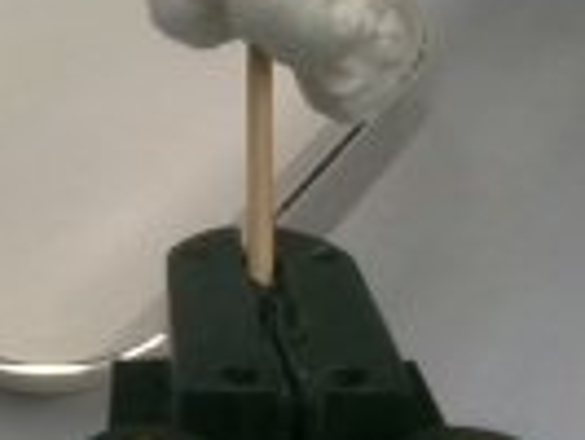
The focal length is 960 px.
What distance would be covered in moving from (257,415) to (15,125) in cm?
14.6

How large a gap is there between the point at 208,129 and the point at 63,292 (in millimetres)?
58

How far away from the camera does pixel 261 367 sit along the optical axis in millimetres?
82

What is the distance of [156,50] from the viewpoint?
23.5cm

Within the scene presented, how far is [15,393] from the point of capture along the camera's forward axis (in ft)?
0.543

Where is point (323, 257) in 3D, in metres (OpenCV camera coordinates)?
(0.003, 0.004, 0.106)

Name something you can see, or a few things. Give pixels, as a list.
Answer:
- skewer (257, 134)

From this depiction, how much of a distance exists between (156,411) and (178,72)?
157 millimetres

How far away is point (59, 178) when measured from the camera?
0.656ft

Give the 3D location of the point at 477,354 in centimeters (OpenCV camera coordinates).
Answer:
(3.6, 2.7, 19.6)

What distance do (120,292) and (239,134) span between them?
0.179 feet

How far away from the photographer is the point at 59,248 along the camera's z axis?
0.187 m

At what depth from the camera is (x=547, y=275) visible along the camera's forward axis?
0.215 meters

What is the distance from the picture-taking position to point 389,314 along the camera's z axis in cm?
19.7

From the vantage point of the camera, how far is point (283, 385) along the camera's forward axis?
0.268 ft
